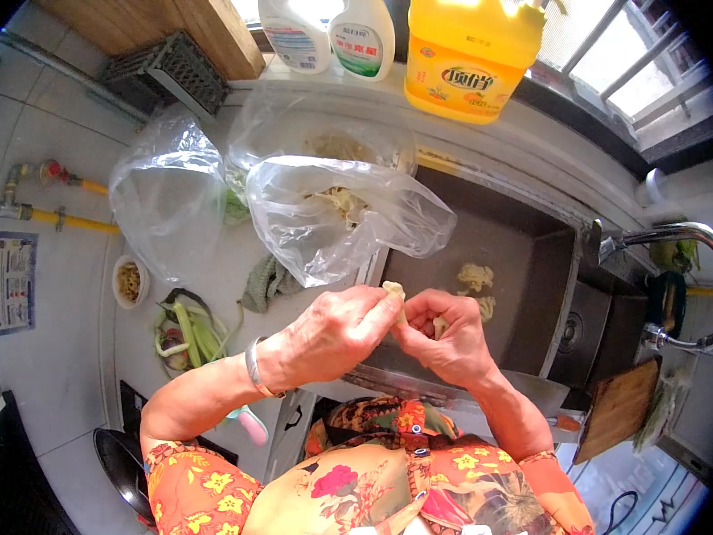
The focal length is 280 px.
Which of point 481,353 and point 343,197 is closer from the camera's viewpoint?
point 481,353

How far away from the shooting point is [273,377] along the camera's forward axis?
213 mm

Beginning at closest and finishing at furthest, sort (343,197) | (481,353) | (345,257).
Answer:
(481,353), (345,257), (343,197)

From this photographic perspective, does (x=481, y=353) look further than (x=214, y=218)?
No

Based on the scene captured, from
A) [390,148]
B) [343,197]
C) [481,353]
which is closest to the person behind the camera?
[481,353]

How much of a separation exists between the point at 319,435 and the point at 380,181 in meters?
0.376

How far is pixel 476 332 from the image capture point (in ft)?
0.740

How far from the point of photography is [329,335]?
0.651 feet

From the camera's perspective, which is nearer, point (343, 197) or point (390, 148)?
point (343, 197)

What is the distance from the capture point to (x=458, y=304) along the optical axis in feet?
0.757

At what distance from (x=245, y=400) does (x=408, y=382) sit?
0.310m

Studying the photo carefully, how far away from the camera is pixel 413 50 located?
0.242m

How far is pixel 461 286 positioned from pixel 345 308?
1.483ft

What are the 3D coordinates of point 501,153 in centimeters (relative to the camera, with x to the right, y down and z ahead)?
(26.2, -20.6, 41.5)

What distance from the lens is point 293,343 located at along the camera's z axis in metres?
0.216

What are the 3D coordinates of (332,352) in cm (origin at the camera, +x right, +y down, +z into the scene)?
(-1.8, 6.3, 19.8)

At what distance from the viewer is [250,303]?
47.6 cm

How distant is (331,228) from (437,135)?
261 mm

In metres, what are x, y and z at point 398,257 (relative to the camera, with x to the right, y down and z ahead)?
(0.095, -0.023, 0.623)

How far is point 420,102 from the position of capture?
332 millimetres

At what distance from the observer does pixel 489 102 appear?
0.283 meters

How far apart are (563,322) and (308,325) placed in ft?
1.610

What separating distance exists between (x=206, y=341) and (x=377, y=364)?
33.5 centimetres
